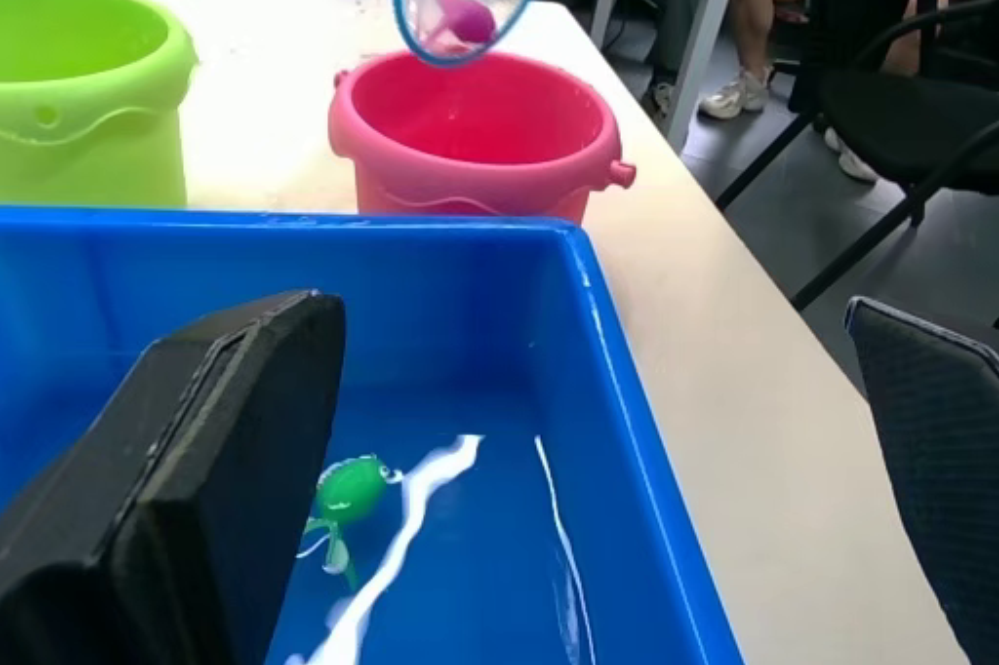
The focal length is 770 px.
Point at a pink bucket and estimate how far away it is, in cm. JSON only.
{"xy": [502, 133], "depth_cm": 35.7}
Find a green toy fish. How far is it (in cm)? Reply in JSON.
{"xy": [350, 484], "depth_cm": 21.3}
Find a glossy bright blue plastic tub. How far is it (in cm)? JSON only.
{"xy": [484, 332], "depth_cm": 26.3}
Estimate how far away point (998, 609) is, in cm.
7.0
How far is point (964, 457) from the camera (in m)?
0.074
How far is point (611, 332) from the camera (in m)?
0.215
